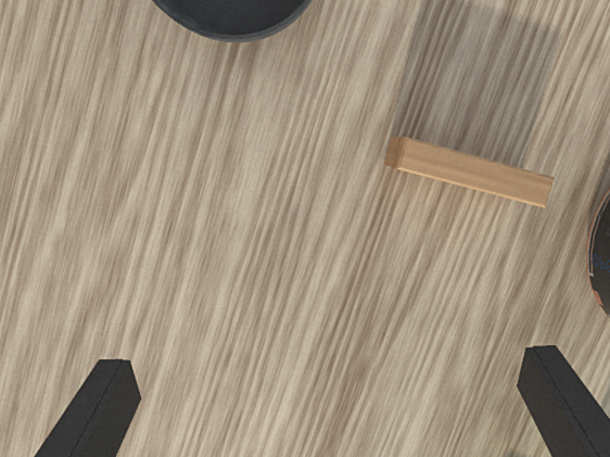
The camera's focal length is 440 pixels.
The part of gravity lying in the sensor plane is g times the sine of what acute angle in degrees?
12

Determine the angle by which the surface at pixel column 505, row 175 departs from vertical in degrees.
90

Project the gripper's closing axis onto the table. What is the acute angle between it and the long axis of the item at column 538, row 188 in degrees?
16

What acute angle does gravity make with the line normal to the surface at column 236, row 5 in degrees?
0

